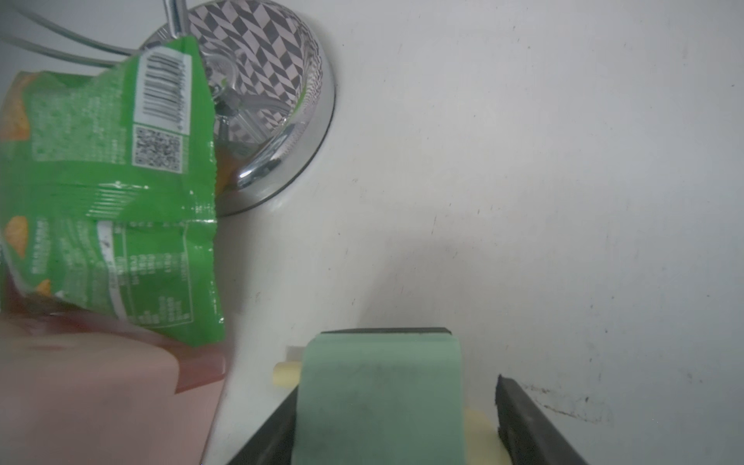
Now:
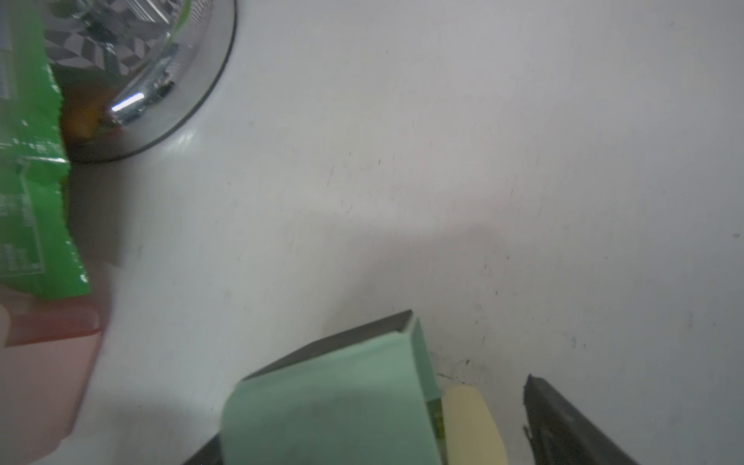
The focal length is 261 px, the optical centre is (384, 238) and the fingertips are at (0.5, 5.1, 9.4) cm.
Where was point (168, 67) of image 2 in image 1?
[284, 143]
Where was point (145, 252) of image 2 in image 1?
[261, 299]
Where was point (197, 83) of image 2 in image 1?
[302, 154]
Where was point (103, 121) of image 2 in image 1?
[229, 186]
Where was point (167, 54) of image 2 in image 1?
[283, 134]
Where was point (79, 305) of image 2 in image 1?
[213, 352]
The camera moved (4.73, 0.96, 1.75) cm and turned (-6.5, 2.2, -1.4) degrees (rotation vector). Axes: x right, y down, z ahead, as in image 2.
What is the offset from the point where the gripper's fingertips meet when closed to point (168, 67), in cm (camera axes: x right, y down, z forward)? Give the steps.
Same point in image 1: (284, 143)
Lens distortion: small
With the camera's turn undone = (284, 143) rotated by (6.5, -2.2, 1.4) degrees = (270, 103)
Shift in x = 270 − 168 = 102 px
Pixels from centre = 270 − 384 = -114 px
Depth = (focal length × move right − pixels from centre × move ahead) ÷ shift = (261 × 4.73 − (-114) × 1.75) ÷ 102 = (1234.53 − (-199.5)) ÷ 102 = 1434.03 ÷ 102 = 14.1 cm
Right of the camera ≈ -11.8 cm
Down from the camera ≈ -8.7 cm
Offset = (right, down, depth) − fingertips = (-11.8, -8.7, 14.1) − (0.5, 5.1, 9.4) = (-12.3, -13.8, 4.7) cm
If I closed now, would that point be between the fingertips? no
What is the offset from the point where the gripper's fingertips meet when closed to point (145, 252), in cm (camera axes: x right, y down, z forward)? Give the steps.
Same point in image 1: (261, 299)
Lens distortion: small
With the camera's turn undone = (261, 299) rotated by (6.5, -2.2, 1.4) degrees = (250, 266)
Shift in x = 250 − 145 = 105 px
Pixels from centre = 250 − 384 = -134 px
Depth = (focal length × move right − pixels from centre × move ahead) ÷ shift = (261 × 4.73 − (-134) × 1.75) ÷ 105 = (1234.53 − (-234.5)) ÷ 105 = 1469.03 ÷ 105 = 14.0 cm
Right of the camera = (x − centre x) × depth ÷ focal length = (145 − 384) × 14.0 ÷ 261 = -12.8 cm
Down from the camera = (y − centre y) × depth ÷ focal length = (252 − 238) × 14.0 ÷ 261 = 0.8 cm
Offset = (right, down, depth) − fingertips = (-12.8, 0.8, 14.0) − (0.5, 5.1, 9.4) = (-13.3, -4.3, 4.6) cm
If I closed now, would that point be between the fingertips? no
